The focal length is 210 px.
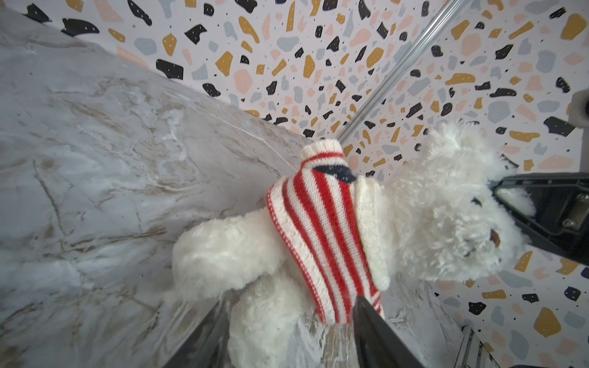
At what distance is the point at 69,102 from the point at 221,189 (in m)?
0.219

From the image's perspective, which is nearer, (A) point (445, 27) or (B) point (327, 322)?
(B) point (327, 322)

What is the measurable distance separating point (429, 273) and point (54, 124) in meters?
0.423

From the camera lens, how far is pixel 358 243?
0.558 ft

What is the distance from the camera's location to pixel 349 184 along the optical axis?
0.181m

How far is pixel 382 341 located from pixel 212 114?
0.506 metres

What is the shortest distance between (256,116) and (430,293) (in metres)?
0.718

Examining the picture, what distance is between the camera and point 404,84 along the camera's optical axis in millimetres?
777

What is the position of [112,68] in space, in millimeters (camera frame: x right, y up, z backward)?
(-317, 208, -368)

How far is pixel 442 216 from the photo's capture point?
159 mm

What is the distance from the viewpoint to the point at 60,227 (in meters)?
0.189

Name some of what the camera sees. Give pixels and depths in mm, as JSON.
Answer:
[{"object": "red-and-white striped sweater", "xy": [321, 232], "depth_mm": 171}]

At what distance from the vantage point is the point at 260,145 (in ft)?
1.704

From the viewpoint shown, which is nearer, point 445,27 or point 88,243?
point 88,243

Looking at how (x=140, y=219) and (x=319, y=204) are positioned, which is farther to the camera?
(x=140, y=219)

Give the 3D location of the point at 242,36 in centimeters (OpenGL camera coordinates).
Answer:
(-11.8, 35.7, -50.3)

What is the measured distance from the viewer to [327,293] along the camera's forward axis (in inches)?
6.62

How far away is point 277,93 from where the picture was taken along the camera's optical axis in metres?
0.648
